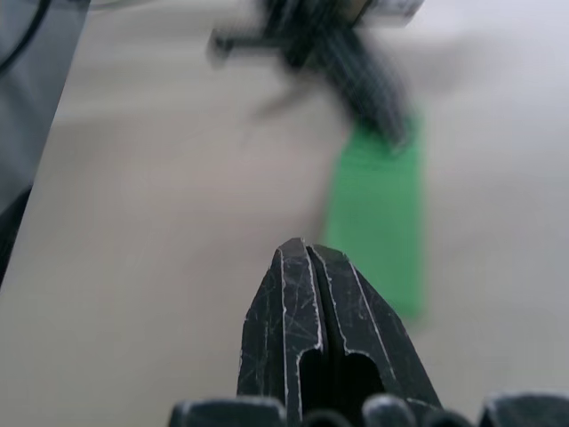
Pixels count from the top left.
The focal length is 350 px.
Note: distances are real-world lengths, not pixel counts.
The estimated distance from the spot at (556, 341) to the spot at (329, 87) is 16 centimetres.
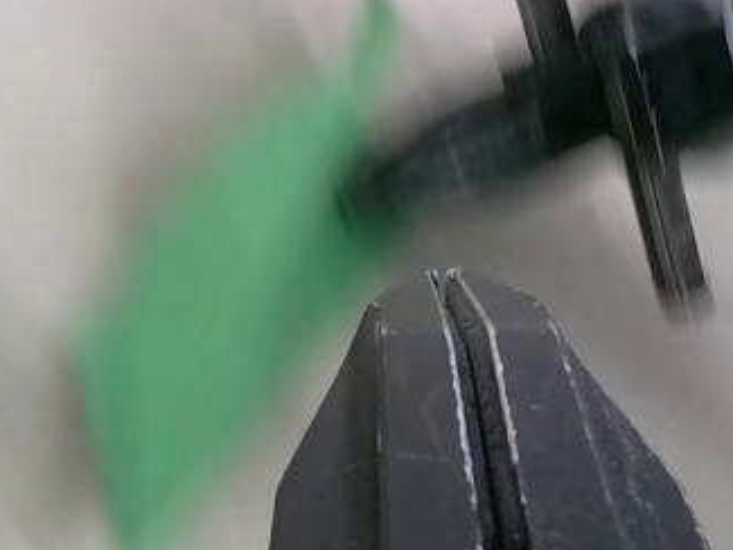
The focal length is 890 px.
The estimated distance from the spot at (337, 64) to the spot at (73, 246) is 10 centimetres.
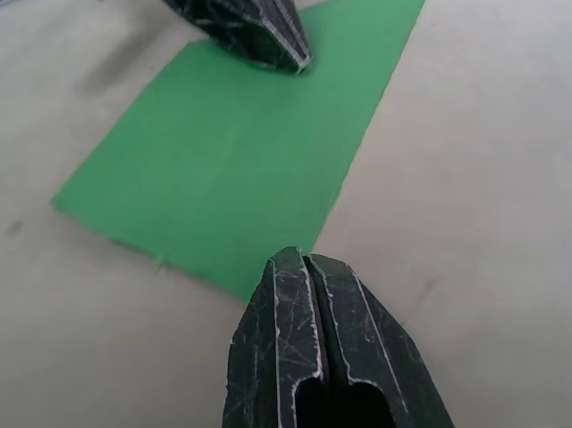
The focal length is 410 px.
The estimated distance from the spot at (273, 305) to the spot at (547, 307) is 6 centimetres.
